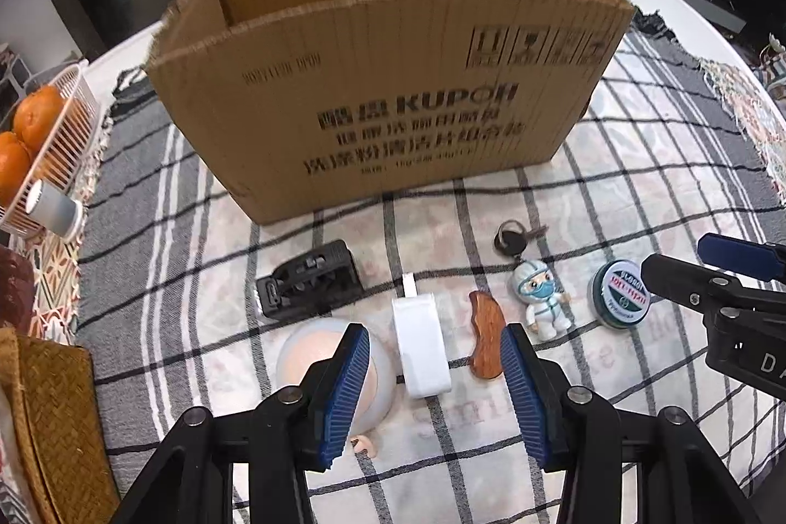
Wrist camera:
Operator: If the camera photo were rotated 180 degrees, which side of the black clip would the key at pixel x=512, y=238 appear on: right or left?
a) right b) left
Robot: b)
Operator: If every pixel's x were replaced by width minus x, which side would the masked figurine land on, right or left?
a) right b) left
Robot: b)
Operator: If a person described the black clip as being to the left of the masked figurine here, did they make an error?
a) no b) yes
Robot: a)
